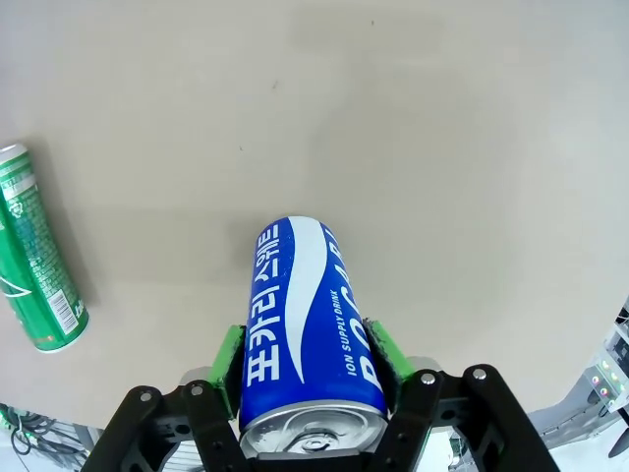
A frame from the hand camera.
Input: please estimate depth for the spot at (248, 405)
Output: 99 mm
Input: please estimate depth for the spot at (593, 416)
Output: 2174 mm
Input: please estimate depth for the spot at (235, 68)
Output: 168 mm
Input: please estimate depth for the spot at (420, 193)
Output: 210 mm
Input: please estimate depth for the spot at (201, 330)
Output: 248 mm
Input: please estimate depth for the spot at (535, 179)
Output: 210 mm
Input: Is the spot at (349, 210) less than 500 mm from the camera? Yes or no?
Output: yes
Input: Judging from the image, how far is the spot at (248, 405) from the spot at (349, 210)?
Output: 138 mm
